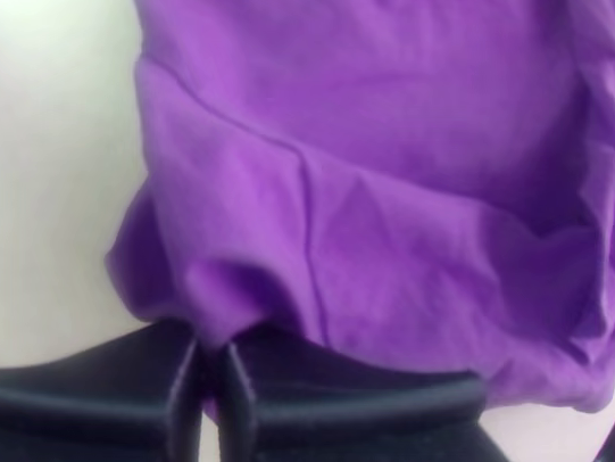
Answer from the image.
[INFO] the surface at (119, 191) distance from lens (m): 0.134
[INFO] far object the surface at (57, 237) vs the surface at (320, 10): surface at (57, 237)
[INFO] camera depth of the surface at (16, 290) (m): 0.138
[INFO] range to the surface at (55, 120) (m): 0.127
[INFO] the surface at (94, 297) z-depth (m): 0.141
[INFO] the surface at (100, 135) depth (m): 0.130
